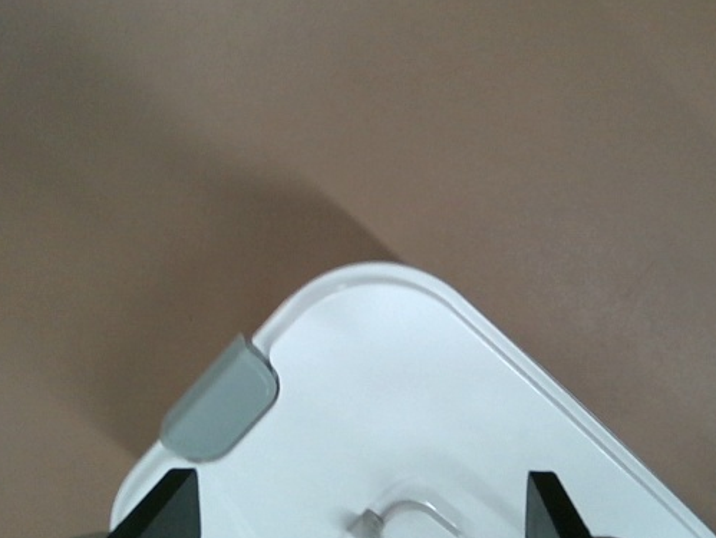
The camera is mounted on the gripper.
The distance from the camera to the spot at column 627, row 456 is 290 millimeters.
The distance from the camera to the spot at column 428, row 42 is 390 millimeters.
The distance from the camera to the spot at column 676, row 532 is 289 millimeters.
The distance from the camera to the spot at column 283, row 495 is 285 millimeters.
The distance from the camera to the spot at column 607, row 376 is 434 millimeters.
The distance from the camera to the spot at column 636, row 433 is 443 millimeters.
